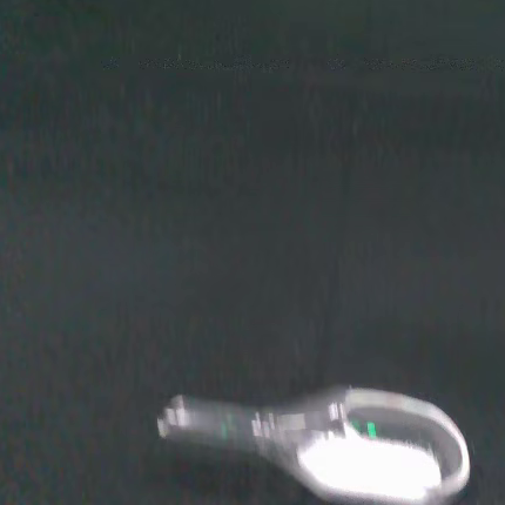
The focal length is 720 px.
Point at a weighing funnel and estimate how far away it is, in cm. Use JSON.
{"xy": [337, 446], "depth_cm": 26.3}
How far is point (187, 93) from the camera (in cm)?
52.6
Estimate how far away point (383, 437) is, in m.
0.268
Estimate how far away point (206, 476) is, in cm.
25.6
